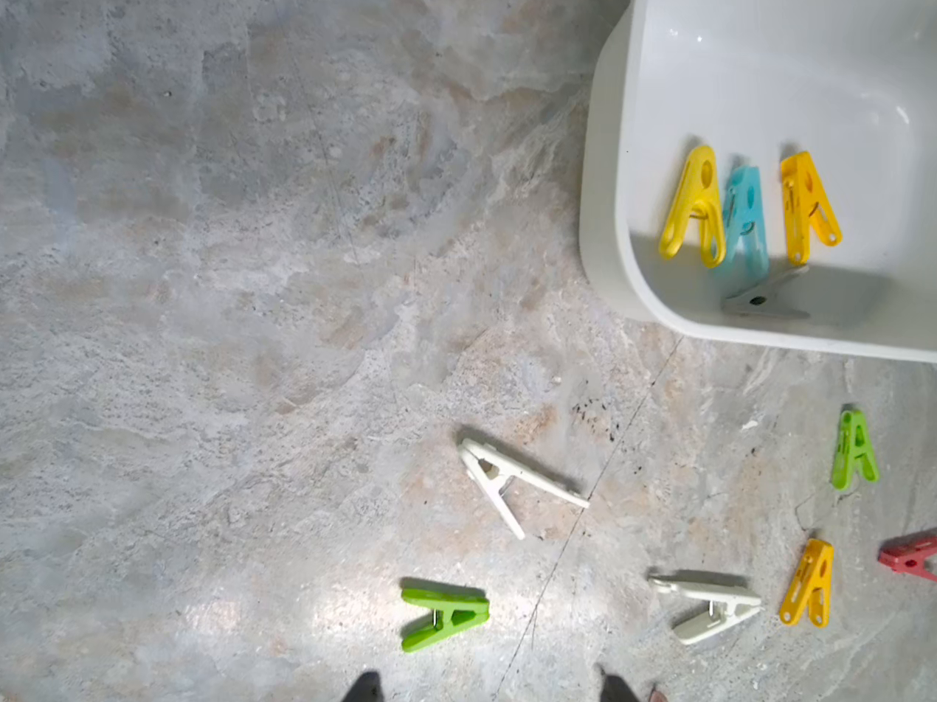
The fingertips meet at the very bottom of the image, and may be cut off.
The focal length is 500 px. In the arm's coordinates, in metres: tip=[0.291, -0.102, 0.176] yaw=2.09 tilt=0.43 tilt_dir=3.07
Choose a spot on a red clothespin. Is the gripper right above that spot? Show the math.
Red clothespin: at (906, 559)
Where the gripper would land: (408, 475)
Error right in the image ≈ 0.337 m
Error up in the image ≈ -0.073 m
Image right, in the arm's axes = (cos(yaw), sin(yaw)) = (cos(2.09), sin(2.09)) = (-0.496, 0.868)
Image up, in the arm's axes = (-sin(yaw), cos(yaw)) = (-0.868, -0.496)
Move = error right * image right + error up * image up = 0.337 * (-0.496, 0.868) + (-0.073) * (-0.868, -0.496) = (-0.104, 0.329) m
Goal = tip + move = (0.291, -0.102) + (-0.104, 0.329) = (0.187, 0.227) m
Distance to move = sqrt((-0.104)^2 + 0.329^2) = 0.345 m
Lined up (within 0.02 m)? 0.345 >= 0.02, so no
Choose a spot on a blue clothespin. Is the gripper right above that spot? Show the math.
Blue clothespin: at (744, 218)
Where the gripper would land: (408, 475)
Error right in the image ≈ 0.188 m
Error up in the image ≈ 0.129 m
Image right, in the arm's axes = (cos(yaw), sin(yaw)) = (cos(2.09), sin(2.09)) = (-0.496, 0.868)
Image up, in the arm's axes = (-sin(yaw), cos(yaw)) = (-0.868, -0.496)
Move = error right * image right + error up * image up = 0.188 * (-0.496, 0.868) + 0.129 * (-0.868, -0.496) = (-0.205, 0.099) m
Goal = tip + move = (0.291, -0.102) + (-0.205, 0.099) = (0.086, -0.003) m
Distance to move = sqrt((-0.205)^2 + 0.099^2) = 0.228 m
Lined up (within 0.02 m)? 0.228 >= 0.02, so no
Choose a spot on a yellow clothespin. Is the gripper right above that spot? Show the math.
Yellow clothespin: at (803, 190)
Where the gripper would land: (408, 475)
Error right in the image ≈ 0.226 m
Error up in the image ≈ 0.146 m
Image right, in the arm's axes = (cos(yaw), sin(yaw)) = (cos(2.09), sin(2.09)) = (-0.496, 0.868)
Image up, in the arm's axes = (-sin(yaw), cos(yaw)) = (-0.868, -0.496)
Move = error right * image right + error up * image up = 0.226 * (-0.496, 0.868) + 0.146 * (-0.868, -0.496) = (-0.239, 0.124) m
Goal = tip + move = (0.291, -0.102) + (-0.239, 0.124) = (0.052, 0.022) m
Distance to move = sqrt((-0.239)^2 + 0.124^2) = 0.269 m
Lined up (within 0.02 m)? 0.269 >= 0.02, so no
